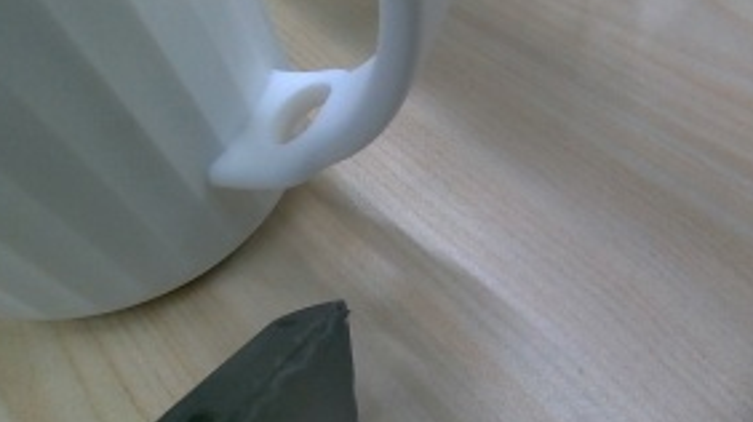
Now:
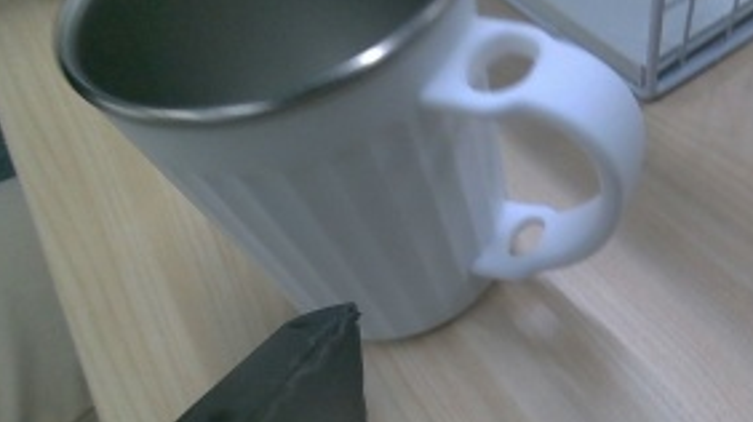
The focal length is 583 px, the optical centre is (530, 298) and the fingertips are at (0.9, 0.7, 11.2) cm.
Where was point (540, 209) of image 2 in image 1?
[328, 73]
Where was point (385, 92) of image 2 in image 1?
out of view
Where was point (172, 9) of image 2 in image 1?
out of view
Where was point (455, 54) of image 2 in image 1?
out of view
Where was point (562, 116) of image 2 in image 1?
out of view
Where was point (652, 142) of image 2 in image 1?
[515, 11]
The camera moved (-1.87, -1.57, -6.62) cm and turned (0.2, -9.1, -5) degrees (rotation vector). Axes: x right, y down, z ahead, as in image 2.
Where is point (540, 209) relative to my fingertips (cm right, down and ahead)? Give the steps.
Match in image 1: (328, 73)
Lens distortion: small
Without the rotation = (328, 73) rotated by (-0.2, 9.1, 5) degrees = (446, 72)
Shift in y = 72 - 209 = -137 px
Pixels from centre = 72 - 298 = -226 px
Depth = (focal length · move down - pixels from centre · move ahead) / shift = (583 · (-1.57) - (-226) · (-6.62)) / (-137) = (-915.31 - 1496.12) / (-137) = -2411.43 / (-137) = 17.6 cm
Right of the camera = (x - centre x) · depth / focal length = (540 - 530) · 17.6 / 583 = 0.3 cm
Down from the camera = (y - centre y) · depth / focal length = (209 - 298) · 17.6 / 583 = -2.7 cm
Offset = (right, down, depth) - fingertips = (0.3, -2.7, 17.6) - (0.9, 0.7, 11.2) = (-0.6, -3.4, 6.4) cm
Between the fingers? no
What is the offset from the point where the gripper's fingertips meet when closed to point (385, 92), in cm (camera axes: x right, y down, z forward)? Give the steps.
Match in image 1: out of view, so can't triangulate
Depth by eye ≈ 10.7 cm
Right of the camera = (x - centre x) · depth / focal length = (385 - 530) · 10.7 / 583 = -2.7 cm
Down from the camera = (y - centre y) · depth / focal length = (92 - 298) · 10.7 / 583 = -3.8 cm
Offset = (right, down, depth) - fingertips = (-2.7, -3.8, 10.7) - (0.9, 0.7, 11.2) = (-3.6, -4.5, -0.5) cm
Between the fingers? no
